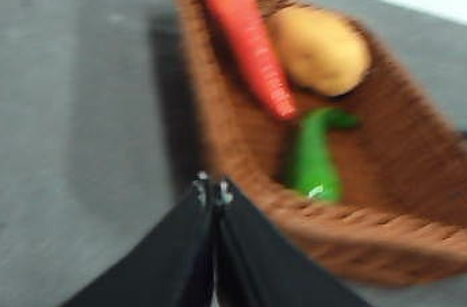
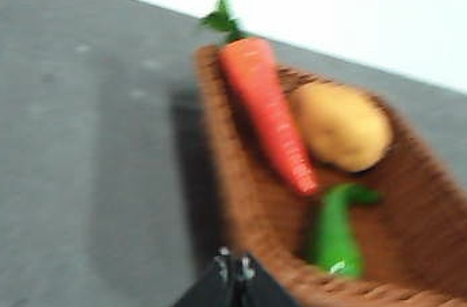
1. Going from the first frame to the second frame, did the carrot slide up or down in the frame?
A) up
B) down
B
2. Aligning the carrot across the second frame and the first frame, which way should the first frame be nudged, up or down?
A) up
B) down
B
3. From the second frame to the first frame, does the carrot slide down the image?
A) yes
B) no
B
